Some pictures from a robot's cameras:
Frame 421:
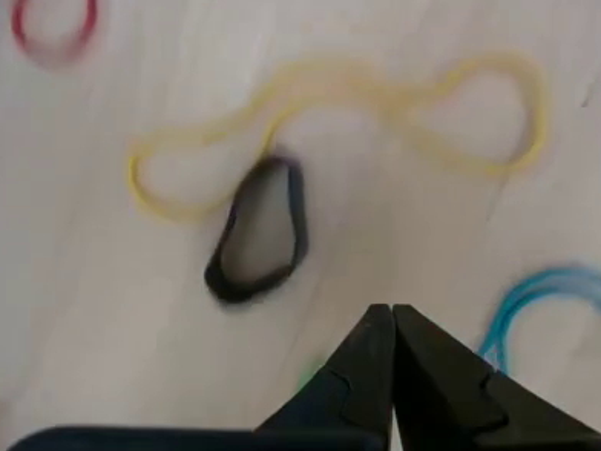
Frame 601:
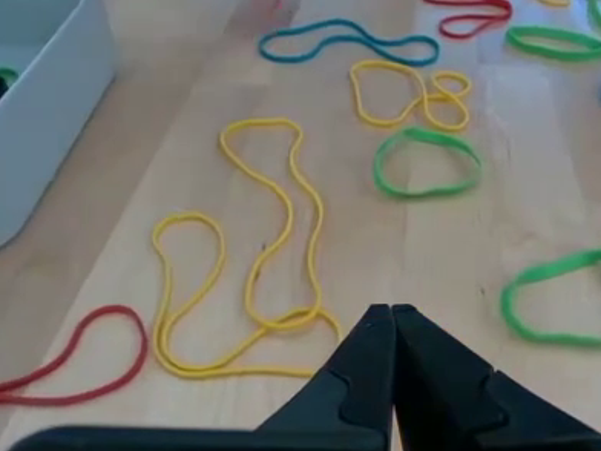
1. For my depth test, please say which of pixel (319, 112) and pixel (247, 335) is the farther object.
pixel (319, 112)
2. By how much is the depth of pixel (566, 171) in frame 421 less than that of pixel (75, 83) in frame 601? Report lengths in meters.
0.112
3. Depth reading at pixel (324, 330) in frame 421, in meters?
0.179
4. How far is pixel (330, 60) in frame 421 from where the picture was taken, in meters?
0.172
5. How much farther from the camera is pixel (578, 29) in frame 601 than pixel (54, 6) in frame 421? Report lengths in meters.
0.207
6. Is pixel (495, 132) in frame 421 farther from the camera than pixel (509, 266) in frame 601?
nope
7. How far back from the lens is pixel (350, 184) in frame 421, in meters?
0.174
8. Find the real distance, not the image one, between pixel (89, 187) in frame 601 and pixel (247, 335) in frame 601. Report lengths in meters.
0.123
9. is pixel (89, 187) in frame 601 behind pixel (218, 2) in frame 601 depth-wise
nope
